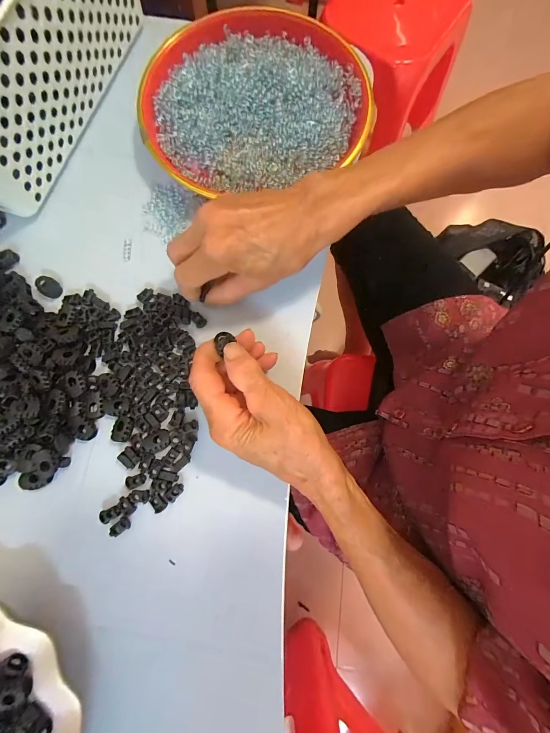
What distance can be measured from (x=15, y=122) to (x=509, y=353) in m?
0.433

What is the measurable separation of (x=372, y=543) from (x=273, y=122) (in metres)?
0.382

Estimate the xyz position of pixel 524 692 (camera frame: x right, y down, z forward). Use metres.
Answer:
(0.143, 0.187, 0.186)

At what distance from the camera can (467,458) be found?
0.784ft

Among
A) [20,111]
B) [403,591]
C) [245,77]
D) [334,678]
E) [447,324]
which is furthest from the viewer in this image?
[334,678]

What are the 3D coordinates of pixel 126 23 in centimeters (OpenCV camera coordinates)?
(-15.4, -35.7, 33.7)

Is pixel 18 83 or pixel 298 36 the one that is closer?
pixel 18 83

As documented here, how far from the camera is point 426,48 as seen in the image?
2.538ft

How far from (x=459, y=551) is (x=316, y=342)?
804 millimetres

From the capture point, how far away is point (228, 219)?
8.85 inches

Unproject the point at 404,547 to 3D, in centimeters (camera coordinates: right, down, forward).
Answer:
(10.2, 14.3, 25.6)

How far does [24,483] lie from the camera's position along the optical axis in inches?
10.05

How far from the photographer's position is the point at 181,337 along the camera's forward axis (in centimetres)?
28.8

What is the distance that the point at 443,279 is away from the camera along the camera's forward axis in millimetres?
706

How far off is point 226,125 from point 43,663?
461mm

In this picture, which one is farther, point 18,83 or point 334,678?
point 334,678

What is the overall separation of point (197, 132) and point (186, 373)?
0.235m

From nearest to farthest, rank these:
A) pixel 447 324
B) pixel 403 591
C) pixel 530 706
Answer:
pixel 530 706 → pixel 403 591 → pixel 447 324

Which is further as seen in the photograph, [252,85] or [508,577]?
[252,85]

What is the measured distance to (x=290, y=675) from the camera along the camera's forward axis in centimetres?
71.9

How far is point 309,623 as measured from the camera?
85.3 cm

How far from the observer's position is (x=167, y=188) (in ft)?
1.051

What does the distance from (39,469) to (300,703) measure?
78.4cm
